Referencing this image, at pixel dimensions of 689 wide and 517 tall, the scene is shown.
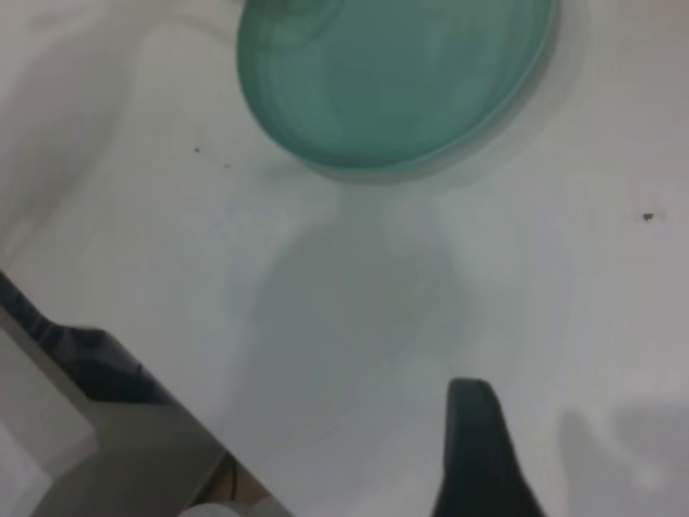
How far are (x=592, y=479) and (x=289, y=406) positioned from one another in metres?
0.166

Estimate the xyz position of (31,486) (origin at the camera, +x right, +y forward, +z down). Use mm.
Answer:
(-412, 887, 299)

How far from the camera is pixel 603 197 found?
0.345 m

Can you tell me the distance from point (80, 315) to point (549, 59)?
34.6 cm

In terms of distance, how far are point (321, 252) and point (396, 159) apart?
7.2 cm

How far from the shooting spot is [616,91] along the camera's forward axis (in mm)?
356

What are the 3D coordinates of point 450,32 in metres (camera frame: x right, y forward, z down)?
(0.067, 0.395, -0.139)

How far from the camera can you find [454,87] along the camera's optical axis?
38.5cm

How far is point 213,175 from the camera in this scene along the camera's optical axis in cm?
44.5

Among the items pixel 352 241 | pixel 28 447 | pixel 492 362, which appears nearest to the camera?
pixel 492 362

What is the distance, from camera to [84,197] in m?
0.484

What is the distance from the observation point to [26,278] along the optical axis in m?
0.487

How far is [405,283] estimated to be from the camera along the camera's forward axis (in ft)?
1.228

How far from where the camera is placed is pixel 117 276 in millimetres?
455

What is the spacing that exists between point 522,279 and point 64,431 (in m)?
0.744

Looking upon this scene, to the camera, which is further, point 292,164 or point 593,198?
point 292,164

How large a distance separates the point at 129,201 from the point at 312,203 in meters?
0.144

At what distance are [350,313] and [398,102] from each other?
0.131 m

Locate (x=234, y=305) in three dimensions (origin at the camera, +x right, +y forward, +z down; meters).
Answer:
(-0.066, 0.414, 0.026)

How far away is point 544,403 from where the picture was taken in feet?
1.088

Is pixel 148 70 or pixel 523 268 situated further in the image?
pixel 148 70

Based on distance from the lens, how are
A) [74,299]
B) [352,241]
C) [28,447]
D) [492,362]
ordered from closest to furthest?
1. [492,362]
2. [352,241]
3. [74,299]
4. [28,447]

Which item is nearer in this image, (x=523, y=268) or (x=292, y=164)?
(x=523, y=268)
